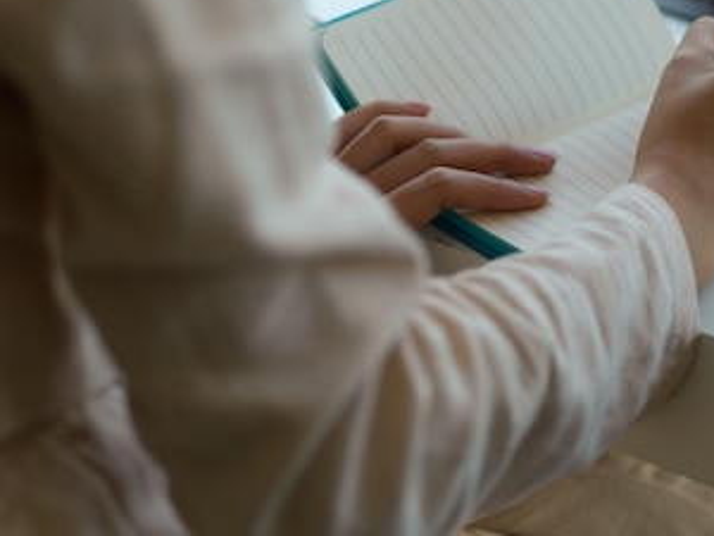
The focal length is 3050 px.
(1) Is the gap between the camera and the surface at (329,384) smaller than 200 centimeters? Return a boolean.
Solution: True
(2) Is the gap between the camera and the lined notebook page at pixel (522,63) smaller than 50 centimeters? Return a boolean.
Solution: False
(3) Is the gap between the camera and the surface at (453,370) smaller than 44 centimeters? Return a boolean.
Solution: False
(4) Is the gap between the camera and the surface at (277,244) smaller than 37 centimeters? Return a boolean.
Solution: False
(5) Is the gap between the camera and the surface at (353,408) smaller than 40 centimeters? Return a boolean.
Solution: False
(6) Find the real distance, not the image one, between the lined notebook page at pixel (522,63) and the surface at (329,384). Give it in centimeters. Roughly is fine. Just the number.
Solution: 27
